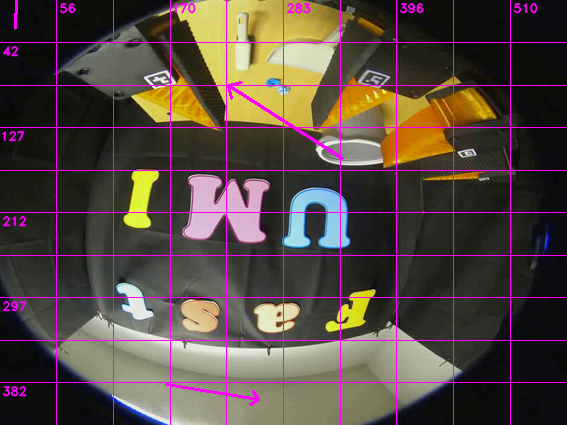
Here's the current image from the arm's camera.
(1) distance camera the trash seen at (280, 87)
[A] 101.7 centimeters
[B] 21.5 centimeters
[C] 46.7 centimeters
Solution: C
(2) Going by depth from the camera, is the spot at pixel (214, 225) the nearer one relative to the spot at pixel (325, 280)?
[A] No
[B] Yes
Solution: B
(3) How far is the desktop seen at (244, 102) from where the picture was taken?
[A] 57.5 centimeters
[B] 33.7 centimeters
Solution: A
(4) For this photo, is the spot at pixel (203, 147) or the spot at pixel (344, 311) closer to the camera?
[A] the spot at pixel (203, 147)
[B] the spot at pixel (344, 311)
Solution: A
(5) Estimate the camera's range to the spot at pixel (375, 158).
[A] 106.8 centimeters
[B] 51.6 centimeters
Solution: B
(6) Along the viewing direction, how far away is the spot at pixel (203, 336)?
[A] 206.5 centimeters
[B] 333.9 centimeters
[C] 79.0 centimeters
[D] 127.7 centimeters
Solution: C
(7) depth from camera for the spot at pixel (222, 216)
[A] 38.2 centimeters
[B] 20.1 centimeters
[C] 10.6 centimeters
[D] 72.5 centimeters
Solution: D
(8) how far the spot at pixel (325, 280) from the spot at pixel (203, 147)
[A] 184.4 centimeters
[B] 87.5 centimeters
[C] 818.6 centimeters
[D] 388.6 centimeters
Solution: B
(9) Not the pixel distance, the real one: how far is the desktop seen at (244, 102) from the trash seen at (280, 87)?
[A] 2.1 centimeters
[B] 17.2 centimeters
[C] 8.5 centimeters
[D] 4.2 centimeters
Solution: B
